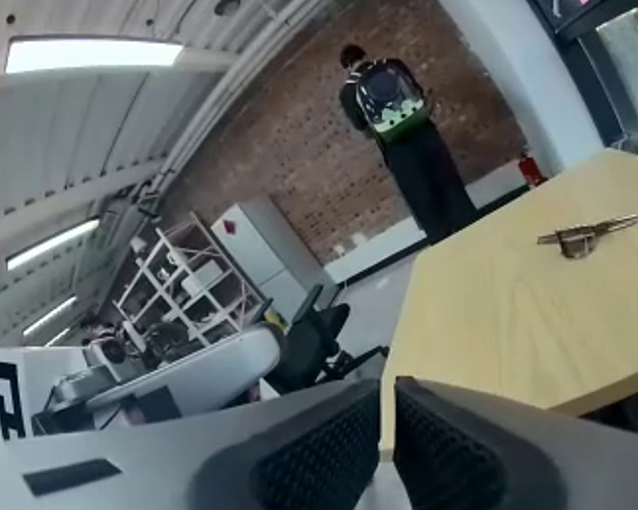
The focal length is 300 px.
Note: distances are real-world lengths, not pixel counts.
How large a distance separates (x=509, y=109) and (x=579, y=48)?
51.24 inches

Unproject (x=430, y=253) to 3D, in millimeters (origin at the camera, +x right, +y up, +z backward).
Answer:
(319, 3, -818)

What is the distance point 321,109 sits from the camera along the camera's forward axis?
288.0 centimetres

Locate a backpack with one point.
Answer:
[390,95]

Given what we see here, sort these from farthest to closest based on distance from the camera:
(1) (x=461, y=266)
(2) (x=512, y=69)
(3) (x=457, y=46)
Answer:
1. (3) (x=457, y=46)
2. (2) (x=512, y=69)
3. (1) (x=461, y=266)

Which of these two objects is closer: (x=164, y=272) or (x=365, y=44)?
(x=365, y=44)

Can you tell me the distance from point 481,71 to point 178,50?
2535mm

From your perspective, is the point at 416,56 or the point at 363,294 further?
the point at 363,294

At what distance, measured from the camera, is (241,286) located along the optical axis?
4.34 meters

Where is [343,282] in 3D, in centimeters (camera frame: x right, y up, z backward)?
(29.7, -34.3, -369.3)

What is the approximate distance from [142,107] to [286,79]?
5.092 feet

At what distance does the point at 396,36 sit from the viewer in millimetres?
2278

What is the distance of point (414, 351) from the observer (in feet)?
1.60

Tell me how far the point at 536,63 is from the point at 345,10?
2.06 meters

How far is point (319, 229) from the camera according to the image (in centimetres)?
351.4

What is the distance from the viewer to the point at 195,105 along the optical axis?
11.411 ft

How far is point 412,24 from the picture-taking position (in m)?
2.17

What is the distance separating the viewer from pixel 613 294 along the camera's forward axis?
0.26 metres
